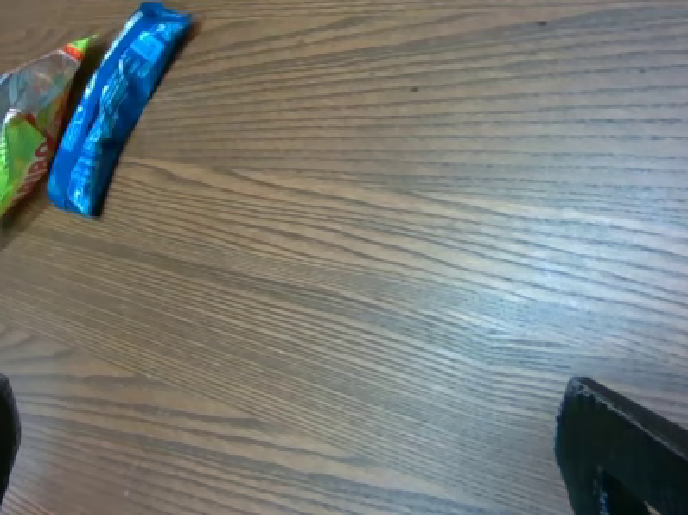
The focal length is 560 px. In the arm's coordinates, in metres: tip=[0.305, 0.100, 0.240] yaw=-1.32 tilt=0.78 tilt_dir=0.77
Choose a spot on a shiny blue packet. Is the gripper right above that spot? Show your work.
Shiny blue packet: pixel (125, 80)
Going straight down, the gripper lands at: (479, 354)
Offset right in the picture ≈ -0.256 m
Offset up in the picture ≈ 0.209 m
Picture right, in the arm's axes = (cos(yaw), sin(yaw)) = (cos(-1.32), sin(-1.32)) = (0.248, -0.969)
Picture up, in the arm's axes = (-sin(yaw), cos(yaw)) = (0.969, 0.248)
Move = offset right × picture right + offset up × picture up = -0.256 × (0.248, -0.969) + 0.209 × (0.969, 0.248) = (0.139, 0.300) m
New position = tip + move = (0.305, 0.100) + (0.139, 0.300) = (0.444, 0.400) m
Distance to move = √(0.139² + 0.300²) = 0.331 m
Lined up (within 0.02 m)? 0.331 ≥ 0.02, so no
